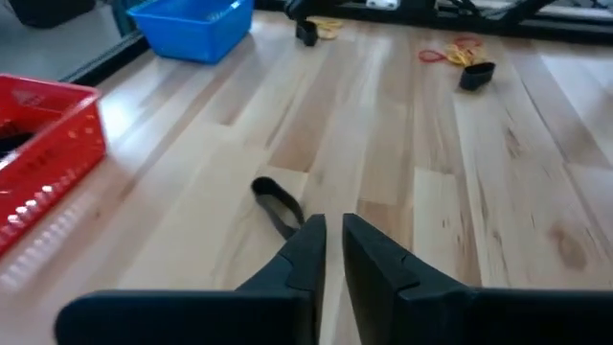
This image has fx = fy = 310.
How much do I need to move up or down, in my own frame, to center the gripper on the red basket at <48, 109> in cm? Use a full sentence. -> The up/down move of the end effector in its own frame that lines it up with the red basket at <48, 109> is 1.8 centimeters up.
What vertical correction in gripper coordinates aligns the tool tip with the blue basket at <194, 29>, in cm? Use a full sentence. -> The up/down offset of the blue basket at <194, 29> from the tool axis, in gripper coordinates, is 9.3 centimeters up.
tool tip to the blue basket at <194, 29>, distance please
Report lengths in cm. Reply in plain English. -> Distance from the fingertips to the blue basket at <194, 29>: 34.8 centimeters.
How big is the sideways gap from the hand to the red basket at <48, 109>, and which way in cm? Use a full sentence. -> Seen from the wrist camera, the red basket at <48, 109> is offset from the fingertips by 23.8 centimeters to the left.
